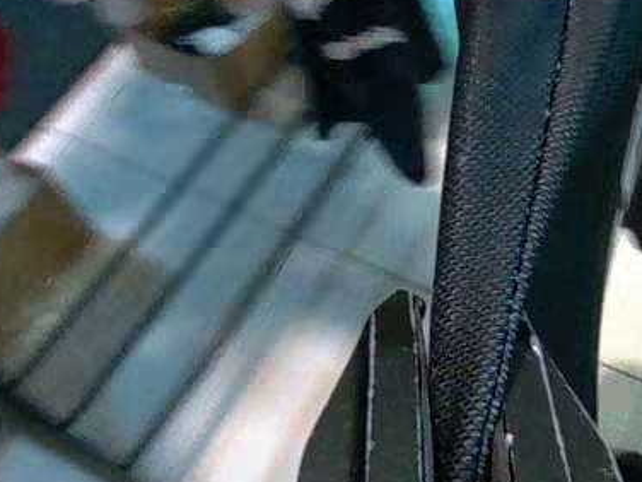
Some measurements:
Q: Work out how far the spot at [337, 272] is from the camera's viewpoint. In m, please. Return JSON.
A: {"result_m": 1.098}
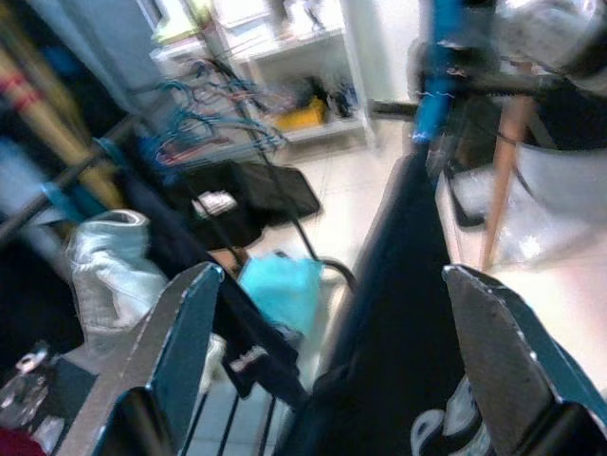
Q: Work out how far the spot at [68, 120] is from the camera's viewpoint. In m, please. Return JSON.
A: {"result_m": 0.634}
